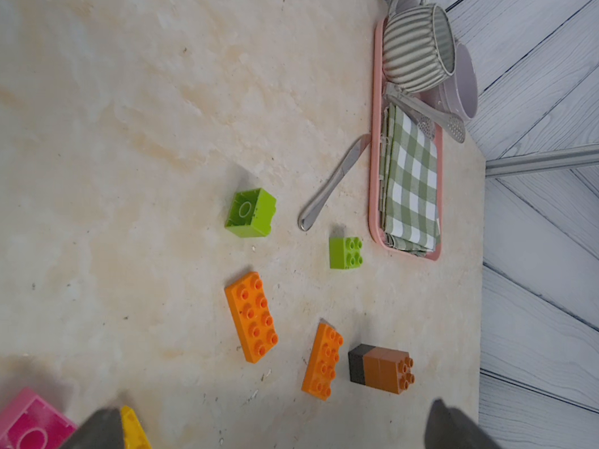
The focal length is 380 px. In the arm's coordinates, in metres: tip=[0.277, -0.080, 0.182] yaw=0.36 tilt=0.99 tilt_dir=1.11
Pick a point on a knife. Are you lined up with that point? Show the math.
Knife: at (308, 216)
Going straight down, the gripper lands at: (37, 335)
Error right in the picture ~ 0.241 m
Error up in the picture ~ 0.078 m
Picture right, in the arm's axes = (cos(yaw), sin(yaw)) = (cos(0.36), sin(0.36)) = (0.936, 0.352)
Picture up, in the arm's axes = (-sin(yaw), cos(yaw)) = (-0.352, 0.936)
Move = error right * picture right + error up * picture up = 0.241 * (0.936, 0.352) + 0.078 * (-0.352, 0.936) = (0.198, 0.158) m
Target = tip + move = (0.277, -0.080) + (0.198, 0.158) = (0.475, 0.078) m
Distance to move = sqrt(0.198**2 + 0.158**2) = 0.253 m
Lined up (within 0.02 m)? 0.253 >= 0.02, so no
